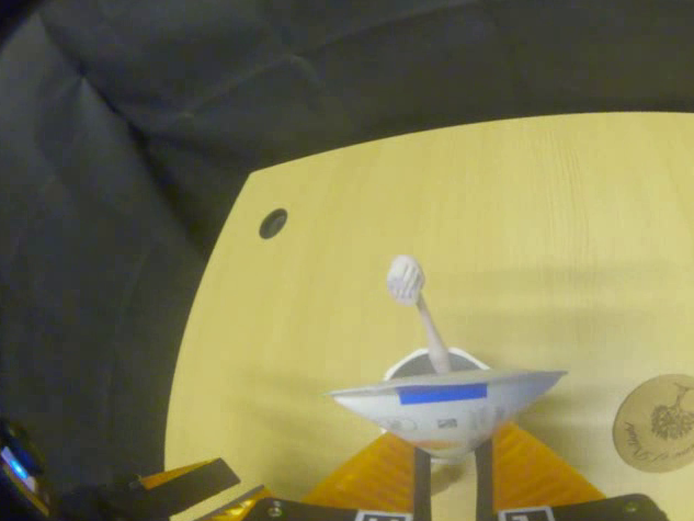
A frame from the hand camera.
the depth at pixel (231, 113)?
0.639 m
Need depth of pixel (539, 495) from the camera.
0.067 m
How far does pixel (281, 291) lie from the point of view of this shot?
0.432 m
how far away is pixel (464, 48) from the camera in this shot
0.389 m
